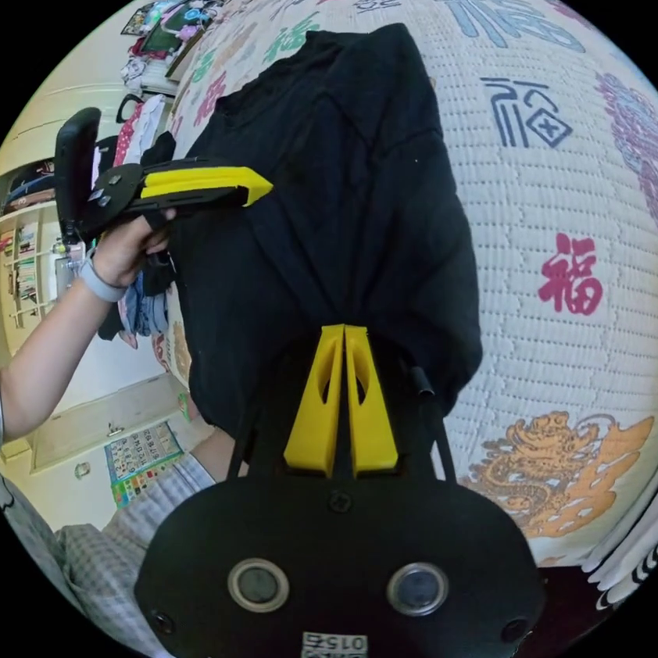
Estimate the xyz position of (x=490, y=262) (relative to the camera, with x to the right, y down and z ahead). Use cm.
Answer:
(10.5, -4.4, 11.6)

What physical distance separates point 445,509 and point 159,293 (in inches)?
27.31

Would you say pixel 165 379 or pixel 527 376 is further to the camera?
pixel 165 379

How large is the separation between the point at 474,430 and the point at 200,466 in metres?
0.467

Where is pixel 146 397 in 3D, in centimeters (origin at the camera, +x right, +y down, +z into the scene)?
(-233.2, 84.7, 217.3)

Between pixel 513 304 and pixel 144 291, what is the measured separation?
0.751 metres

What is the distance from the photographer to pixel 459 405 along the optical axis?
0.483 feet

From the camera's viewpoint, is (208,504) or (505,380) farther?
(505,380)

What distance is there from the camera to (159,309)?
1.809ft

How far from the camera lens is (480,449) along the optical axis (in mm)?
140

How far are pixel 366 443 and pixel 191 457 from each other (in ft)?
1.538

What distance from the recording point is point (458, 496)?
4.1 centimetres

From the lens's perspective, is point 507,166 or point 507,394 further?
point 507,394

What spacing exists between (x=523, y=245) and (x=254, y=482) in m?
0.180

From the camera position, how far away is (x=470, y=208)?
0.115 metres

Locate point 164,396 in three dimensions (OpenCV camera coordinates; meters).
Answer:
(-2.062, 0.824, 2.242)

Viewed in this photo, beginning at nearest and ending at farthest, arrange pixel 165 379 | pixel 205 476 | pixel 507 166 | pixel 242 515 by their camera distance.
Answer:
pixel 242 515, pixel 507 166, pixel 205 476, pixel 165 379

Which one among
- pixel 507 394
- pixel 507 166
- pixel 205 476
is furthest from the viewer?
pixel 205 476

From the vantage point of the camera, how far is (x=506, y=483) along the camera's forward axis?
126mm

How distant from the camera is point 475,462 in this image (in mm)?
144

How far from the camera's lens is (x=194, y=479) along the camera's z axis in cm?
32.4

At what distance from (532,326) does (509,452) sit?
10.6 cm

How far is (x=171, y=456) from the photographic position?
1.466 meters
